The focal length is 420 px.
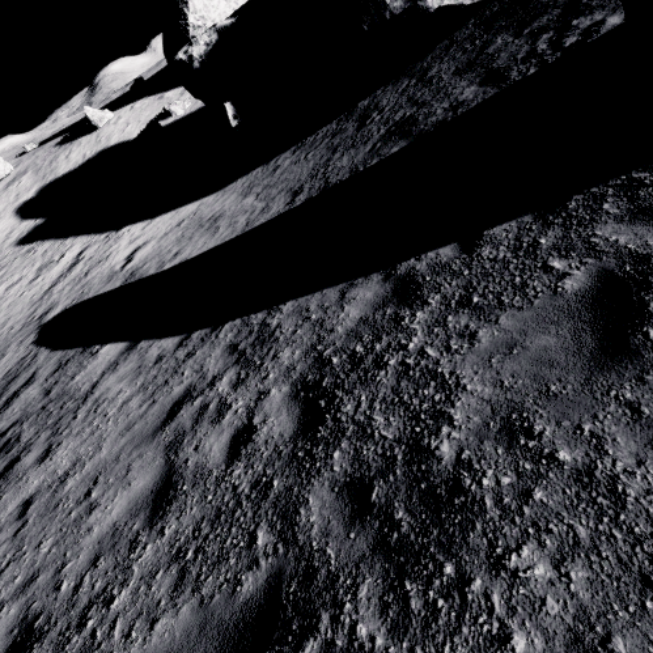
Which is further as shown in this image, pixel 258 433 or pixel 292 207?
pixel 292 207

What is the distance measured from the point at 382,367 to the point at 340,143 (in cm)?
1066

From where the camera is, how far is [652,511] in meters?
2.55

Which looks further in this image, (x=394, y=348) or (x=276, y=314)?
(x=276, y=314)

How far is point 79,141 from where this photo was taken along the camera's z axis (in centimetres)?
3120

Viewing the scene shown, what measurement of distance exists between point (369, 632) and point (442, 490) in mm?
1115

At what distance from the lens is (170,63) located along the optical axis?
31.4 meters

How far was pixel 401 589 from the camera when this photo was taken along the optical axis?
114 inches

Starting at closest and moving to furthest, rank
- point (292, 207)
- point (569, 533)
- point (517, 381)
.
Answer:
point (569, 533) < point (517, 381) < point (292, 207)

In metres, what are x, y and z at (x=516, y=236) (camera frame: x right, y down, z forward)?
(2.38, -1.13, 5.50)

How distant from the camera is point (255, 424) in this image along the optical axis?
527 centimetres

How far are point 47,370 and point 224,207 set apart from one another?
26.8 ft

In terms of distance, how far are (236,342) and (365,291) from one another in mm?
2521

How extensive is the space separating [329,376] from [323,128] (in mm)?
13240

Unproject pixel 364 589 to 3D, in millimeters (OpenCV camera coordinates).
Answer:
(265, 1904, 3023)

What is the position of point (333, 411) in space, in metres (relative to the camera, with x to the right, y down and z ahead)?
(0.06, 0.97, 4.74)

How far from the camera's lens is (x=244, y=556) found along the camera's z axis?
12.4 feet

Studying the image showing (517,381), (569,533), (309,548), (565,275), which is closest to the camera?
(569,533)

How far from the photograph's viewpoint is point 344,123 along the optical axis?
48.7 feet

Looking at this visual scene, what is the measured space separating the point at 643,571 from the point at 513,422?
1.25 meters

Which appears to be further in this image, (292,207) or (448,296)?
(292,207)

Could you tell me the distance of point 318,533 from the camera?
3.58 m

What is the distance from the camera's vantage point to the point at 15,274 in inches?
799
